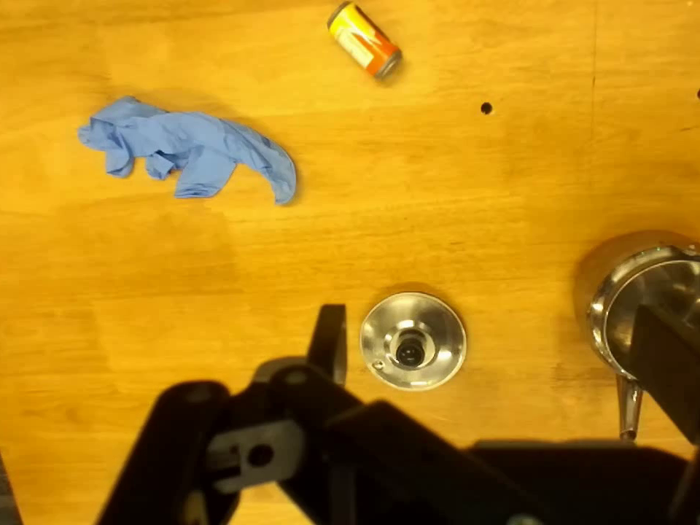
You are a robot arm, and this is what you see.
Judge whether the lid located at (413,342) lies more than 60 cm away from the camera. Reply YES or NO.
NO.
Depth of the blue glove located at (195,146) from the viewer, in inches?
Roughly 17.8 in.
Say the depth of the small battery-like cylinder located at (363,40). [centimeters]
Roughly 38.6 cm.
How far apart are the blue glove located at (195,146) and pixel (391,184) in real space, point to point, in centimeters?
Roughly 16.3 cm.
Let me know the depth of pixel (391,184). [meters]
Roughly 0.441 m.
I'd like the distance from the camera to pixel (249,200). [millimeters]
Roughly 467 mm.
